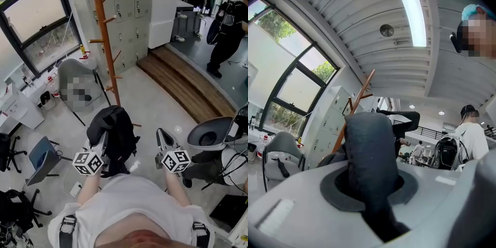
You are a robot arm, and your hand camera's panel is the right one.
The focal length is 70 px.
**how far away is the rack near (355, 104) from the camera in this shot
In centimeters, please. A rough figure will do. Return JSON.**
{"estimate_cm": 49}

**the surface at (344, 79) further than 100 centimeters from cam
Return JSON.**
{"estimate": true}

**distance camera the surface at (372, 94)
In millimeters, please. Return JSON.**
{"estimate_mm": 486}

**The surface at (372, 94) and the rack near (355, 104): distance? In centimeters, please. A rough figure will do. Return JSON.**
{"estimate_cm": 14}

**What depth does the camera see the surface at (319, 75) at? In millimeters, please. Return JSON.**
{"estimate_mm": 1318}

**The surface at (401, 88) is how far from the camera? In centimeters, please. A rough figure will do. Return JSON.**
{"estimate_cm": 209}

